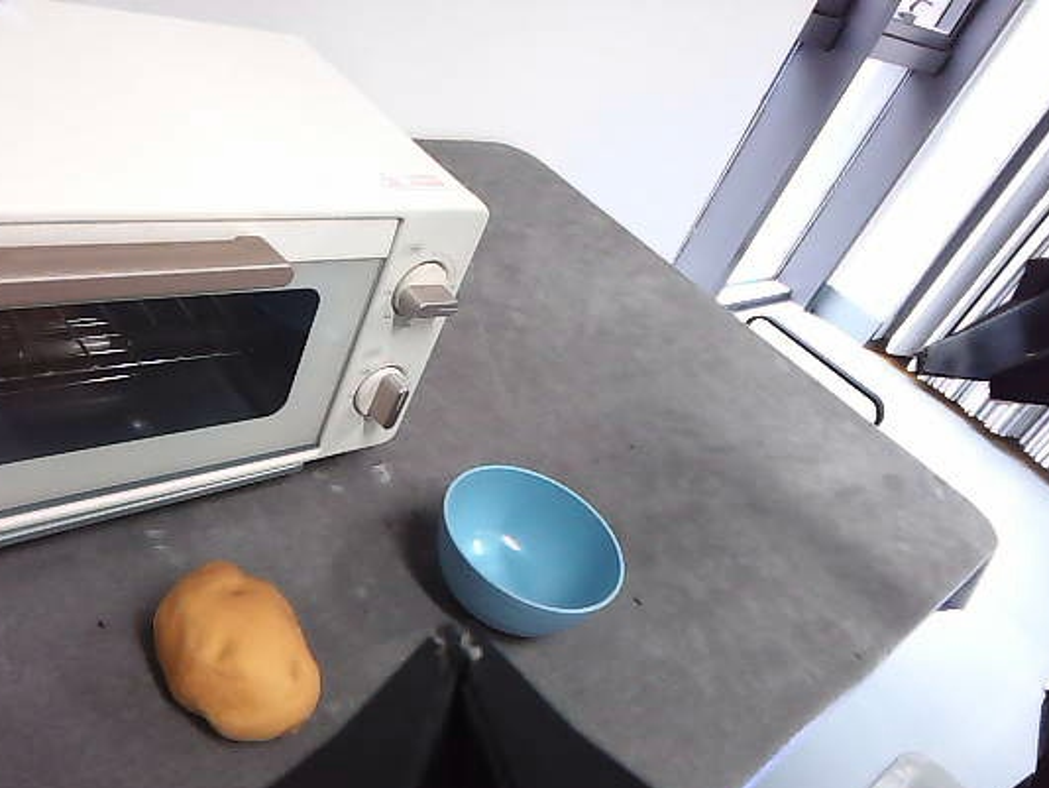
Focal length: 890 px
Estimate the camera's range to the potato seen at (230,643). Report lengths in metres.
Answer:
0.406 metres
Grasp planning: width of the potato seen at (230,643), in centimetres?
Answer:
6.5 centimetres
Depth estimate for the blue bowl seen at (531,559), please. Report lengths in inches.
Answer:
23.2 inches
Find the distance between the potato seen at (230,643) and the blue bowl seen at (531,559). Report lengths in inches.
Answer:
9.4 inches
